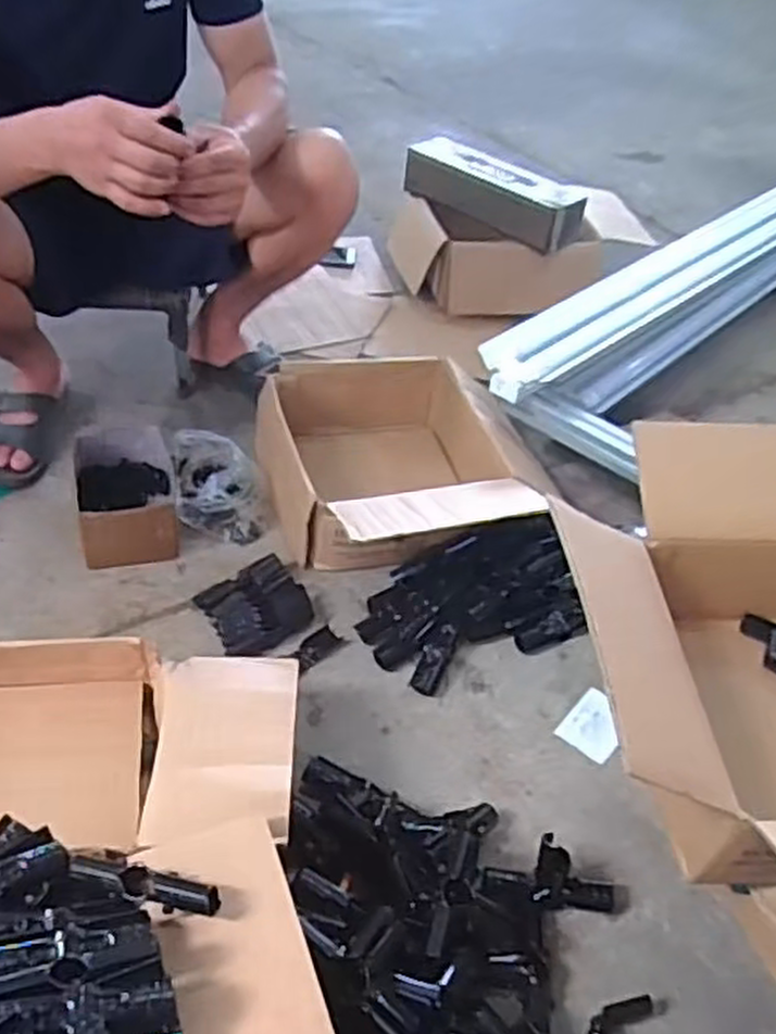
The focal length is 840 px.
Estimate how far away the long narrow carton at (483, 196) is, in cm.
164.9
